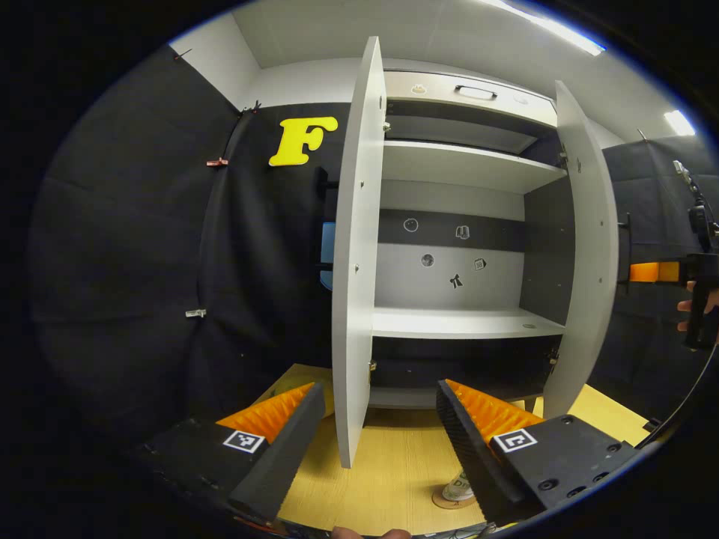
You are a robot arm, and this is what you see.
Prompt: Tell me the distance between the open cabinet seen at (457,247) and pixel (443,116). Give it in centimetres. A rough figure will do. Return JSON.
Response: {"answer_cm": 47}

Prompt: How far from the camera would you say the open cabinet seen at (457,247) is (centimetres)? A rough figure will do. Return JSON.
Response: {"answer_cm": 71}

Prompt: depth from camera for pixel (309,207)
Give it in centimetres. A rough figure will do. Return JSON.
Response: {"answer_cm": 92}

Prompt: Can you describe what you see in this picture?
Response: A white cabinet with both doors open stands in front of me, with black sheeting on the walls, a yellow letter F to the left, and my orange-padded gripper fingers in the foreground.

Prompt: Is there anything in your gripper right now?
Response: No, it's empty.

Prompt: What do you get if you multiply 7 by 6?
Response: 42

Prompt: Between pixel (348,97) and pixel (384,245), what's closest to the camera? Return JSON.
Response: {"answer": "pixel (384,245)"}

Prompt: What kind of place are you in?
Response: I'm in an indoor space with a wood-look floor and black sheeting covering the walls.

